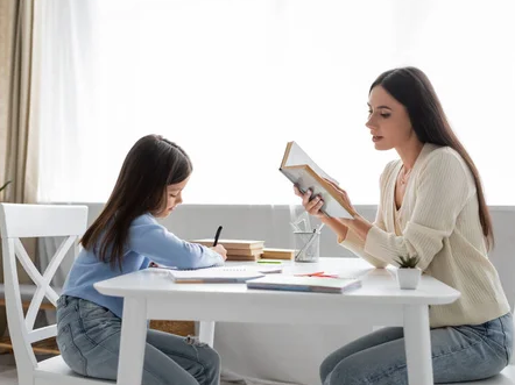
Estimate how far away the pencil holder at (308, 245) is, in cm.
189.7
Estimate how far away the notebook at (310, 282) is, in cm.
125.3
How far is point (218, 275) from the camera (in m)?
1.400
